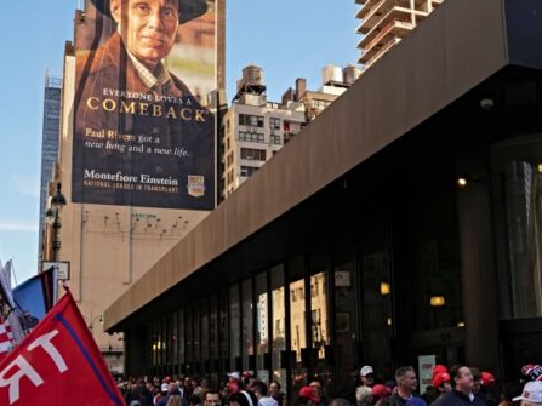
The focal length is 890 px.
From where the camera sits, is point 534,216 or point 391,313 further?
point 391,313

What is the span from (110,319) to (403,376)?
143ft

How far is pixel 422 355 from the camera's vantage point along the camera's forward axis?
1452cm

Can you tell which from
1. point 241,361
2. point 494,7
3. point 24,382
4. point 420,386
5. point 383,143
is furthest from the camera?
point 241,361

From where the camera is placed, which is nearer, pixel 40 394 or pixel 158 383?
pixel 40 394

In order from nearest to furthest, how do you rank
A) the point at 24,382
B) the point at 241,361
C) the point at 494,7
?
the point at 24,382 → the point at 494,7 → the point at 241,361

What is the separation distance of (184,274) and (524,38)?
17.5 meters

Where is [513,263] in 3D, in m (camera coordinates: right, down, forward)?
(3.17, 0.79, 11.71)

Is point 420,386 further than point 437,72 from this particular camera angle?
Yes

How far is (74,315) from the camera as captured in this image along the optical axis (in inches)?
191

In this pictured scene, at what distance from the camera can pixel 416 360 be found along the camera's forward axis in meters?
14.8

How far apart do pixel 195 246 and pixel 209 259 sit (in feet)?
5.90

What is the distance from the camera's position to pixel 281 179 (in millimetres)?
15401

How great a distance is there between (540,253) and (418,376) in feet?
12.7

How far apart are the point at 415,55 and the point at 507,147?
2366mm

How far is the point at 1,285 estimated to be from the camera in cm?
971

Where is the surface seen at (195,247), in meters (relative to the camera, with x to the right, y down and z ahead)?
(-1.99, 1.19, 23.36)

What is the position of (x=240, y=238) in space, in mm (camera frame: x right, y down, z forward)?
(-628, 728, 18333)

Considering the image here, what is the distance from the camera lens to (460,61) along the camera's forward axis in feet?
30.5

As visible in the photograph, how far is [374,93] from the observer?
446 inches

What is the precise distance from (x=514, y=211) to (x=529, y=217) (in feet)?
0.66

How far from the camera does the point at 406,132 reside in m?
10.5

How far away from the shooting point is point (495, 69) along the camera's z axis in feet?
28.5
